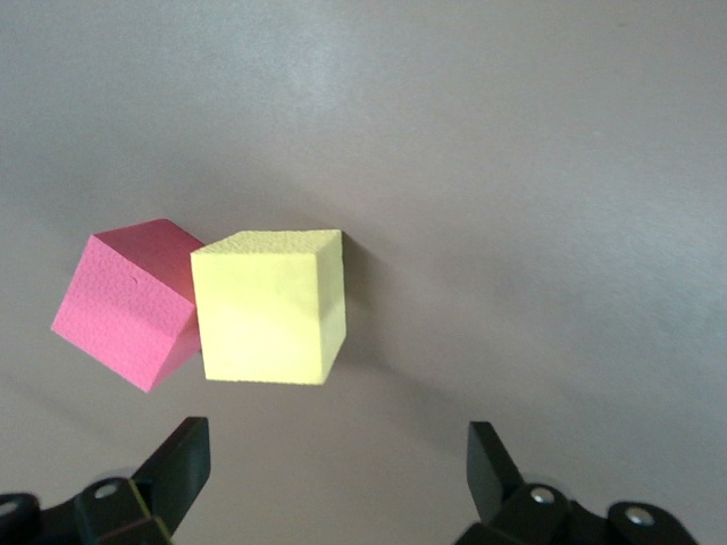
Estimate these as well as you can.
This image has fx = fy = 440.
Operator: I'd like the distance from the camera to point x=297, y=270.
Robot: The depth is 0.19 meters.
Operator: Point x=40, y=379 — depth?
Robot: Close to 0.31 meters.
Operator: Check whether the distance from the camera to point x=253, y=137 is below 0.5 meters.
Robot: Yes.
